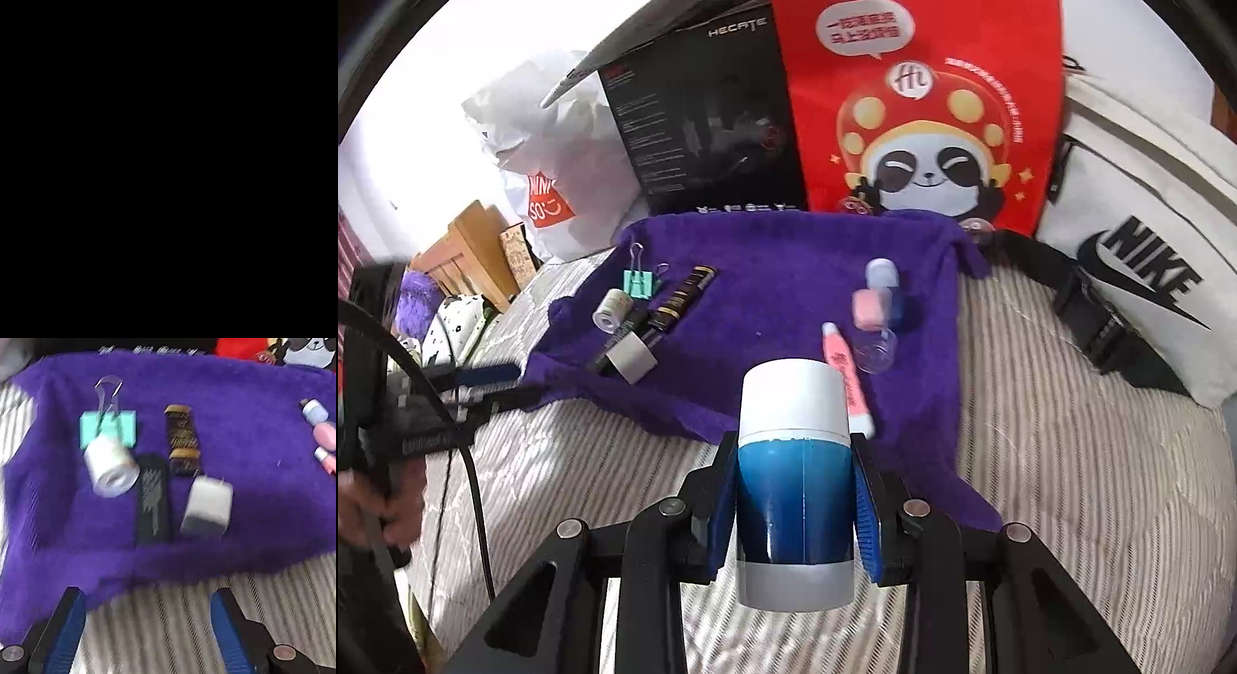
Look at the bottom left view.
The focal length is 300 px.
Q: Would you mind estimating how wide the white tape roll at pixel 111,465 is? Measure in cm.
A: 3.1cm wide.
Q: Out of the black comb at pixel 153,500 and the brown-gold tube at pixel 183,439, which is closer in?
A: The black comb is closest.
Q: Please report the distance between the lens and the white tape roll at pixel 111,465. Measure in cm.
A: Around 18.9cm.
